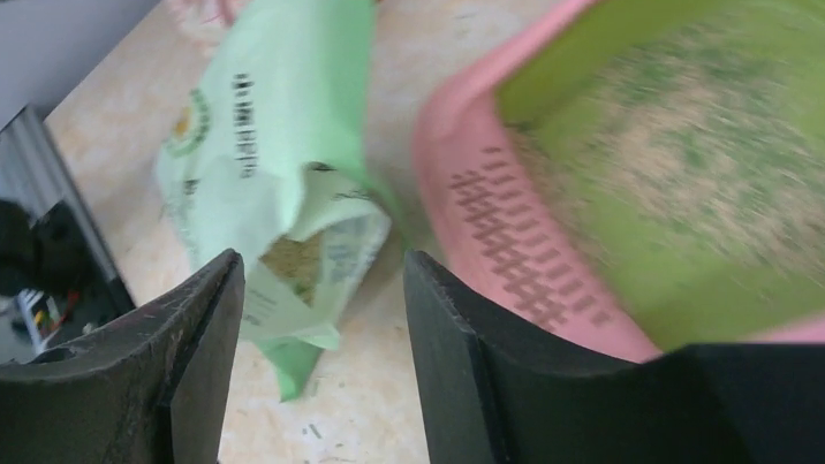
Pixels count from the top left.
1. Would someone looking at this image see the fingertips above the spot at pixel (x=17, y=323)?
Yes.
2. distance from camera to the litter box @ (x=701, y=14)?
Roughly 414 mm from the viewpoint.
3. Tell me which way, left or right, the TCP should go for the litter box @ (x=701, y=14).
I'm going with right.
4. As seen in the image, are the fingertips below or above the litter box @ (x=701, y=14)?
In the image, the fingertips are below the litter box @ (x=701, y=14).
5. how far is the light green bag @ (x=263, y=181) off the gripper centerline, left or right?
About 42 mm left, I think.
